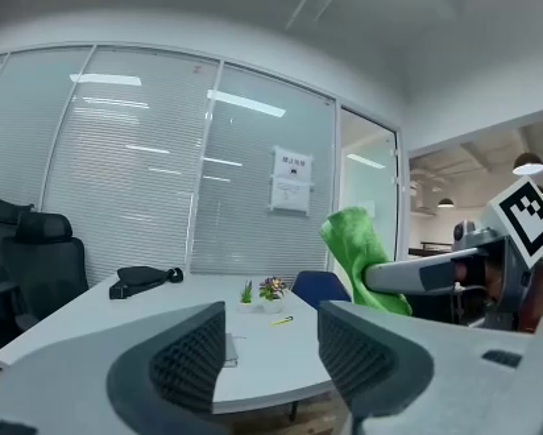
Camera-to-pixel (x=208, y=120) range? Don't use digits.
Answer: one thousand two hundred eighty-eight millimetres
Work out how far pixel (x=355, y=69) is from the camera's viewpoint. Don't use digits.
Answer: one thousand eight hundred one millimetres
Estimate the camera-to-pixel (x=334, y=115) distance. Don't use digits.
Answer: one thousand six hundred seventy-eight millimetres
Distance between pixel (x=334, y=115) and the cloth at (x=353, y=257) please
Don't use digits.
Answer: one thousand eight hundred seventy-one millimetres
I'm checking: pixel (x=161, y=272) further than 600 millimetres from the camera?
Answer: yes
